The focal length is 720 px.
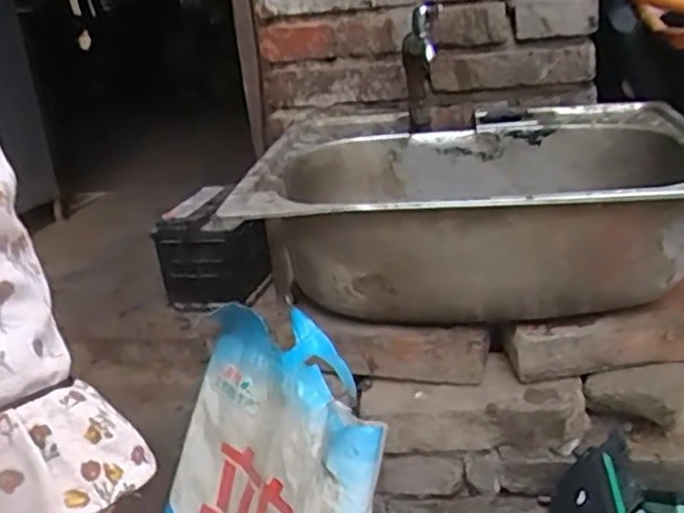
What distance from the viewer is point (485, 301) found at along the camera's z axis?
2.423 ft

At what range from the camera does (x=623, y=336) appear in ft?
2.475

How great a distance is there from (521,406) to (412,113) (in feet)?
1.542

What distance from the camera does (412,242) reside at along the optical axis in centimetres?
72.1

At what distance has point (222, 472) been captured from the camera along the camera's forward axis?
2.443 ft

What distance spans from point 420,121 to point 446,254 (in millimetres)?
375

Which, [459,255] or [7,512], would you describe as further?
[459,255]

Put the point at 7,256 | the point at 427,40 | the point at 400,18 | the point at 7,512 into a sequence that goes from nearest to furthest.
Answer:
the point at 7,512
the point at 7,256
the point at 427,40
the point at 400,18

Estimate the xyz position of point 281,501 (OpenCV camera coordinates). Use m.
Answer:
(-0.053, 0.216, 0.638)

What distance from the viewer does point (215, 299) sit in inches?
53.20

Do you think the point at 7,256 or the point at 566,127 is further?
the point at 566,127

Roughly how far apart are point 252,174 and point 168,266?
0.623 meters

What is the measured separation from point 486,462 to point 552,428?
0.081 metres

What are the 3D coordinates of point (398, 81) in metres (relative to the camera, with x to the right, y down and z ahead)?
(0.081, -0.251, 1.032)

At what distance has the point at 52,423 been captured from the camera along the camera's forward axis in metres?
0.249

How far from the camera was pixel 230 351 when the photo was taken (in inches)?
30.61

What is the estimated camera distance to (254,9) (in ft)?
3.641

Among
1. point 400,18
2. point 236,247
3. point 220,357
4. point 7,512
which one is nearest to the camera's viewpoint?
point 7,512

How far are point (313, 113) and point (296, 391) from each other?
0.545 m

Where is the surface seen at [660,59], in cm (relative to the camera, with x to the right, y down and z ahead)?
(47.9, -29.6, 105.9)

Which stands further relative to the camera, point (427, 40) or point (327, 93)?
point (327, 93)

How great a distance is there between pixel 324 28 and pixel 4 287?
2.792 ft

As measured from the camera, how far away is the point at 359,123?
3.361 feet
